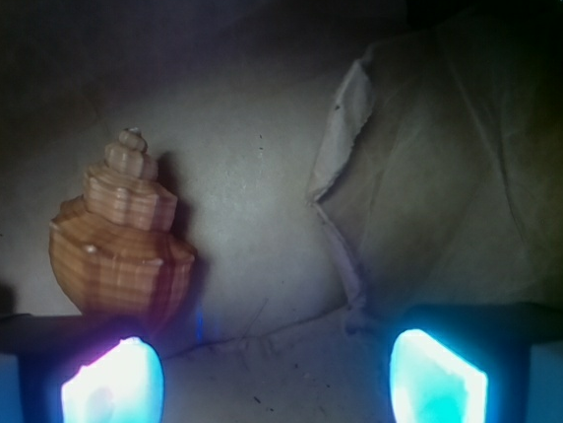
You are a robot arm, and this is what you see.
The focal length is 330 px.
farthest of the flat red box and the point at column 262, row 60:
Not in this picture
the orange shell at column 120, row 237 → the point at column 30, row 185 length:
42 millimetres
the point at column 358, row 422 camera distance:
89 millimetres
